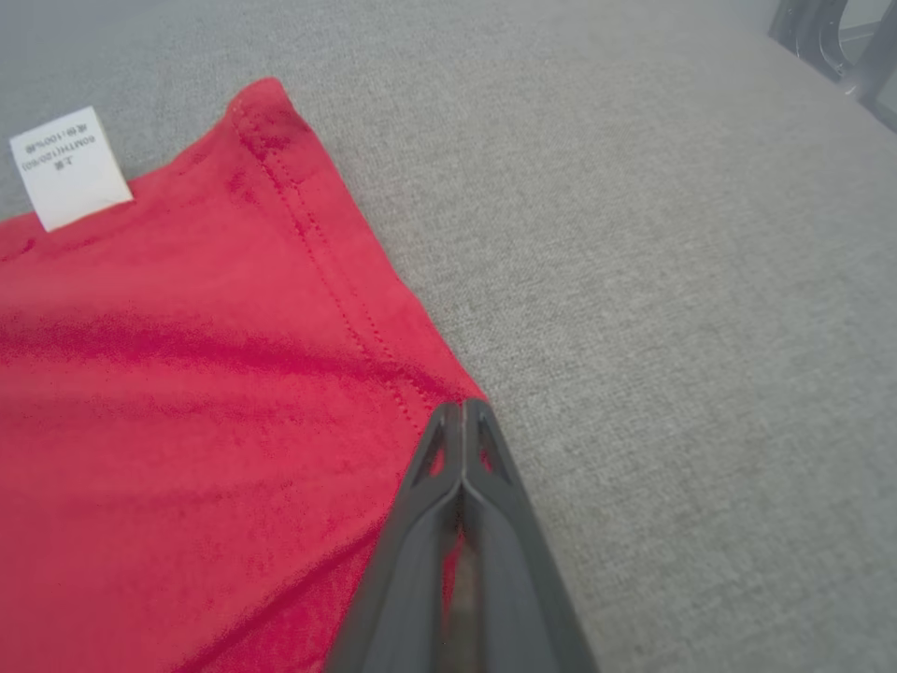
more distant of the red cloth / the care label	the care label
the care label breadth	2.6 cm
